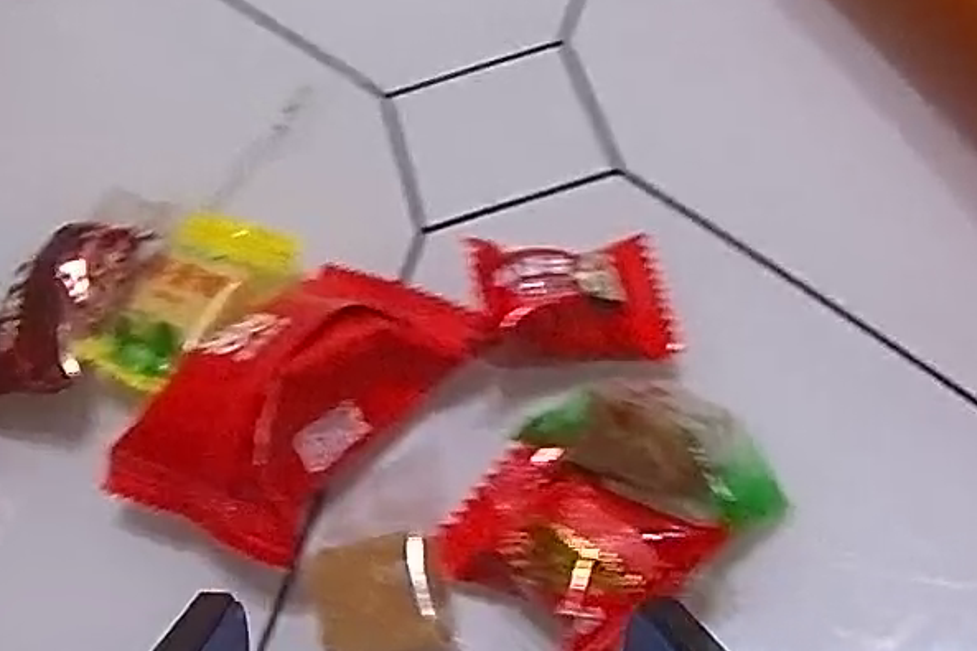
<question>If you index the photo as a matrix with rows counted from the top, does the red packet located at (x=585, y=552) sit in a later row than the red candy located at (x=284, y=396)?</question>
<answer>yes</answer>
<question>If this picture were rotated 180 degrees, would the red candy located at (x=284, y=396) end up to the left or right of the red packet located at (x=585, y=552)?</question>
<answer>right</answer>
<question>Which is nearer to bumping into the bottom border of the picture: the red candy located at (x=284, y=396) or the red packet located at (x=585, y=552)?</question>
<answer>the red packet</answer>
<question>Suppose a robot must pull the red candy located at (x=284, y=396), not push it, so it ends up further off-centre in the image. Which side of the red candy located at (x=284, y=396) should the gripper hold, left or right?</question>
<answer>left</answer>
